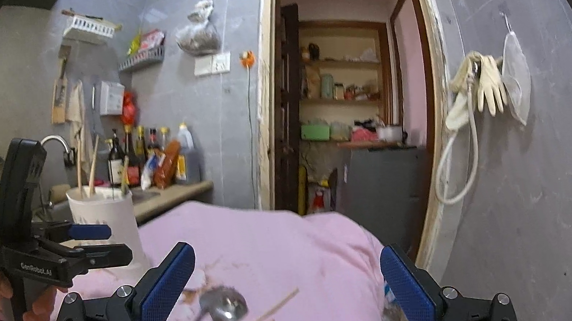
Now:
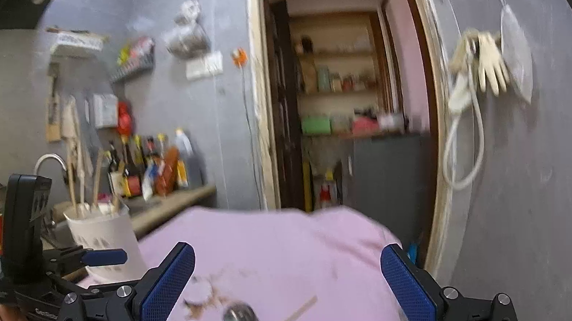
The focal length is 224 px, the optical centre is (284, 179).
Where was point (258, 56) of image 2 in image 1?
[266, 60]
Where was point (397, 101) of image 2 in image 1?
[398, 114]
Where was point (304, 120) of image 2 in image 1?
[304, 125]
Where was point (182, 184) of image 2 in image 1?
[180, 178]
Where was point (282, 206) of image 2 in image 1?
[276, 207]
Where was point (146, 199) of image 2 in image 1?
[144, 189]
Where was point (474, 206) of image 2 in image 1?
[464, 222]
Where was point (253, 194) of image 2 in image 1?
[249, 193]
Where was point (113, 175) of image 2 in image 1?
[113, 163]
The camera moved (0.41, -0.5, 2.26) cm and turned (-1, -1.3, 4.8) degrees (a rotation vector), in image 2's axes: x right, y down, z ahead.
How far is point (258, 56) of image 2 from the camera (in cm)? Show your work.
In image 1: (266, 60)
Lens distortion: too large to triangulate
Depth: about 74.2 cm
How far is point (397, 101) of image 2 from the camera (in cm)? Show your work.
In image 1: (398, 114)
Lens distortion: too large to triangulate
Depth: about 161.0 cm
